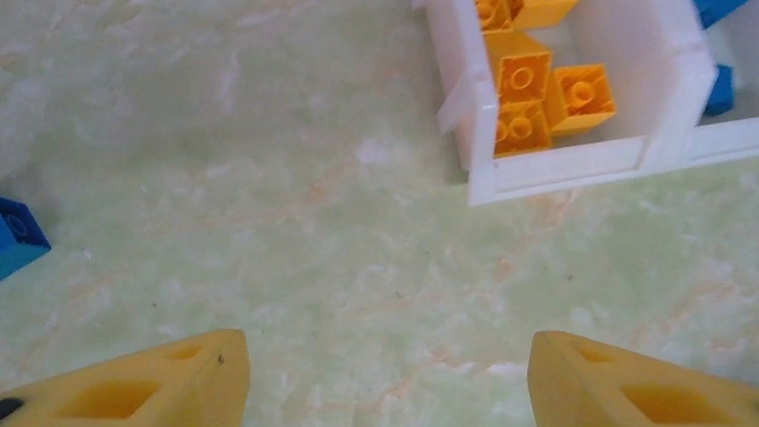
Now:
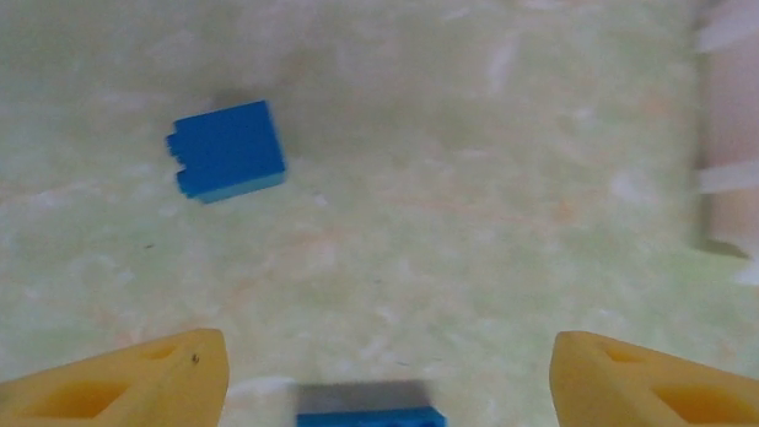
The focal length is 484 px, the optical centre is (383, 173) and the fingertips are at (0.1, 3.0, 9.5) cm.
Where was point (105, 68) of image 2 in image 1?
out of view
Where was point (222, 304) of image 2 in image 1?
[19, 367]
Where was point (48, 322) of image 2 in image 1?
out of view
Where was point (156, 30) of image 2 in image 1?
out of view
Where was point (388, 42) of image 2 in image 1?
[120, 101]
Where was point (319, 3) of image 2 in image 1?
[50, 89]
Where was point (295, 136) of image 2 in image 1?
[51, 208]
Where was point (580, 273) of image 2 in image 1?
[343, 240]
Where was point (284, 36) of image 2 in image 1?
[24, 128]
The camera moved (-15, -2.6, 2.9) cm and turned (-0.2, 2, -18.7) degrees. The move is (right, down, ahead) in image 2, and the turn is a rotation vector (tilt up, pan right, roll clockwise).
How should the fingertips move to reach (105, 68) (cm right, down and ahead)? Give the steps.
In image 1: out of view, so can't triangulate
Depth by eye ≈ 22.1 cm
Right of the camera = (x − centre x) × depth ÷ focal length = (105 − 383) × 22.1 ÷ 484 = -12.7 cm
Down from the camera = (y − centre y) × depth ÷ focal length = (68 − 173) × 22.1 ÷ 484 = -4.8 cm
From the fingertips = (right, down, depth) − fingertips = (-12.7, -4.8, 22.1) − (0.1, 3.0, 9.5) = (-12.8, -7.8, 12.6) cm
Between the fingers? no
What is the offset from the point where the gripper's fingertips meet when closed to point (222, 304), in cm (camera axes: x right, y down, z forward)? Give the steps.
In image 1: (19, 367)
Lens distortion: small
With the camera's turn undone = (19, 367) rotated by (0.2, -2, 18.7) degrees = (-52, 237)
Parallax in x = -52 − 222 = -274 px
Pixels from centre = -52 − 383 = -435 px
Depth = (focal length × move right − pixels from centre × move ahead) ÷ parallax = (484 × (-15) − (-435) × 2.9) ÷ (-274) = (-7260 − (-1261.5)) ÷ (-274) = -5998.5 ÷ (-274) = 21.9 cm
Right of the camera = (x − centre x) × depth ÷ focal length = (222 − 383) × 21.9 ÷ 484 = -7.3 cm
Down from the camera = (y − centre y) × depth ÷ focal length = (304 − 173) × 21.9 ÷ 484 = 5.9 cm
From the fingertips = (right, down, depth) − fingertips = (-7.3, 5.9, 21.9) − (0.1, 3.0, 9.5) = (-7.4, 2.9, 12.4) cm
Between the fingers? no
